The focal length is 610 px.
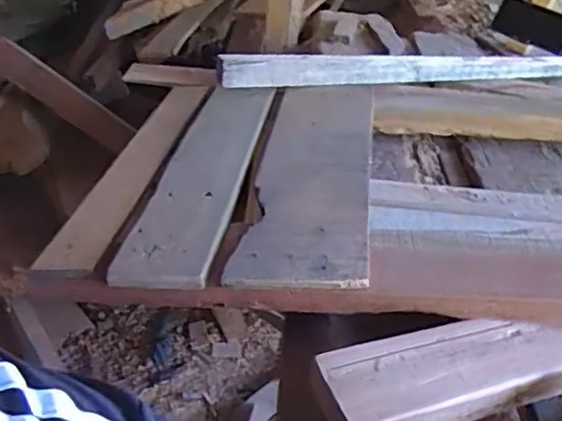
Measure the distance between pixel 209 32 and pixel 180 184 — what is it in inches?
45.86

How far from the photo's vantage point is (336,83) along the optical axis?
0.93m

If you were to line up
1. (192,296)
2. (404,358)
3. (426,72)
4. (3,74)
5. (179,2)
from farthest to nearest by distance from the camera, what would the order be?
(3,74) > (179,2) > (426,72) > (192,296) > (404,358)

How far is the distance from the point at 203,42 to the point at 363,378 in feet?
4.87

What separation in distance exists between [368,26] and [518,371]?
1065 millimetres

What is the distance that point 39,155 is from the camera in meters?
1.70

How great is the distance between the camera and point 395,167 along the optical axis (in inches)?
33.03

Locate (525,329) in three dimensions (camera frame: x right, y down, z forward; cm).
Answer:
(20.4, 10.0, 50.2)

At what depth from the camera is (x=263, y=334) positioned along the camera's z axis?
1.47m

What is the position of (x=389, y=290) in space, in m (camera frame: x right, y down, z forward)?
(0.092, 0.068, 0.514)

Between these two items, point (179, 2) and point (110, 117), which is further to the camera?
point (110, 117)

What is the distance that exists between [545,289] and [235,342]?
41.22 inches

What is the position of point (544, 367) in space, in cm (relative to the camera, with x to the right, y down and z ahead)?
(20.5, 12.2, 46.7)

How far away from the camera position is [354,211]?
605mm

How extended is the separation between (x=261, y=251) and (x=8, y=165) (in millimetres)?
1368

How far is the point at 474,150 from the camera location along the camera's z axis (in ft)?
2.86

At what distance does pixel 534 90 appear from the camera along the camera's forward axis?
3.241ft

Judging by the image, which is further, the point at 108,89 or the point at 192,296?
the point at 108,89

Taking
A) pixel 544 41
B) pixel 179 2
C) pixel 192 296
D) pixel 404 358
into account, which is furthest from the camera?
pixel 179 2

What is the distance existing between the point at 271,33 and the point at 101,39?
0.70 metres

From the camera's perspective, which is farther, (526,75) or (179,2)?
(179,2)

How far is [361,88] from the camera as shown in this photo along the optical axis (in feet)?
3.05

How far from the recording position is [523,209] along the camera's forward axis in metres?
0.67
